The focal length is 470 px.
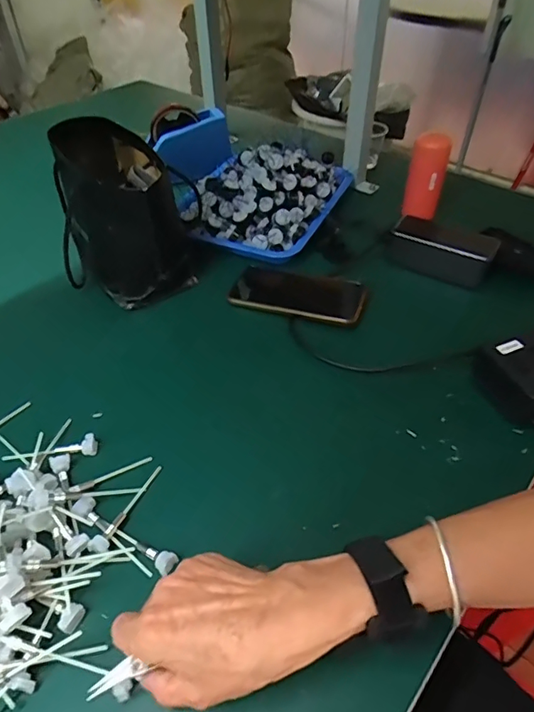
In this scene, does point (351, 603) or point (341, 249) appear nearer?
point (351, 603)

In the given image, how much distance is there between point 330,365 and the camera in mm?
514

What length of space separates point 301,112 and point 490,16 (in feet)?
2.457

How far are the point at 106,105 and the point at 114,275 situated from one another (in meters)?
0.873

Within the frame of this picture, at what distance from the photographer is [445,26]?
2052 mm

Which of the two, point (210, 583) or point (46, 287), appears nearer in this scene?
point (210, 583)

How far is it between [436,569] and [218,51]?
36.07 inches

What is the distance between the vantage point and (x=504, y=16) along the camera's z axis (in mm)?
1505

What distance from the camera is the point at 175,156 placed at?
2.964ft

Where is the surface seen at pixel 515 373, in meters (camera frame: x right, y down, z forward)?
(0.235, 0.017, 0.446)

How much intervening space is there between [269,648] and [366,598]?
60 mm

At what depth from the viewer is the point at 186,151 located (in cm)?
88.9

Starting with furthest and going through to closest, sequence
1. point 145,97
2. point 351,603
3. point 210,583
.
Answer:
1. point 145,97
2. point 210,583
3. point 351,603

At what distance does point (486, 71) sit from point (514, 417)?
1745 mm

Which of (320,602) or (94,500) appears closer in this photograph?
(320,602)

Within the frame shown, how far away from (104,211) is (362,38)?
0.453 metres

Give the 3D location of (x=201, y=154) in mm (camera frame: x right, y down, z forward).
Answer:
(-123, -381, 887)

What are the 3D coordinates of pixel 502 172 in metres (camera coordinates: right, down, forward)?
(1.120, -0.872, 2.240)

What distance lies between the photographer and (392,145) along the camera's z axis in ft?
6.857

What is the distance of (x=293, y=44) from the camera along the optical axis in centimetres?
227.9

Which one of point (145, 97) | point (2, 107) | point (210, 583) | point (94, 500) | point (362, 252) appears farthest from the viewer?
point (2, 107)

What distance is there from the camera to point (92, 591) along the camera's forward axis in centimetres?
35.8

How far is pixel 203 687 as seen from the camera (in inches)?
10.38
